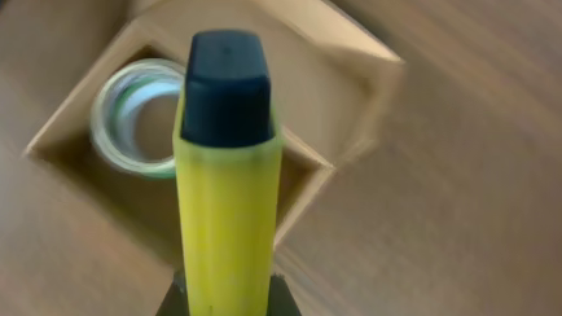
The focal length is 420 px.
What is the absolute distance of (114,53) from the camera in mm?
312

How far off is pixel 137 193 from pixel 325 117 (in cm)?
19.5

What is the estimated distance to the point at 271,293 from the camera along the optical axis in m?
0.083

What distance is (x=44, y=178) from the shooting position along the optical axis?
0.392 meters

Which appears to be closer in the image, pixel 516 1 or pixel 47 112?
pixel 47 112

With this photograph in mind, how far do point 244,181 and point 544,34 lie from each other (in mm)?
501

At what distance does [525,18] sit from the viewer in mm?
457

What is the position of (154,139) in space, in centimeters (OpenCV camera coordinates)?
(-12.6, -1.8, 40.5)

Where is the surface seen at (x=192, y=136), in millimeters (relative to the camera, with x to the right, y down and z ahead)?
(-12, -3, 57)

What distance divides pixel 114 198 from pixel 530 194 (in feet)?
1.342

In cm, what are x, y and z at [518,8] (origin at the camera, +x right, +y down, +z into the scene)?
(24.3, -15.5, 45.7)

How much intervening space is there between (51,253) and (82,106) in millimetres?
162

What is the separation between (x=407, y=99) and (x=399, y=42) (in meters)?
0.059

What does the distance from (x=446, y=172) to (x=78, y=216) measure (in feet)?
1.198

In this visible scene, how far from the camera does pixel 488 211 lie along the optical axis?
17.26 inches

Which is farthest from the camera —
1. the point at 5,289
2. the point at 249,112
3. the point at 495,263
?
the point at 495,263

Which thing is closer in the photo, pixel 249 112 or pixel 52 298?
pixel 249 112

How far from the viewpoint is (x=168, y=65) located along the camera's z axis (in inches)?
13.87

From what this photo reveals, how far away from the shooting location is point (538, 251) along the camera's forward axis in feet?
1.447

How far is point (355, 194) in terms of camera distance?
1.394 ft

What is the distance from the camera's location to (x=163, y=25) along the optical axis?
0.324 m

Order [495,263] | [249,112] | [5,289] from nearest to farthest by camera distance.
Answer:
[249,112] → [5,289] → [495,263]

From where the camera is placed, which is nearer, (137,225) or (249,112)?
(249,112)
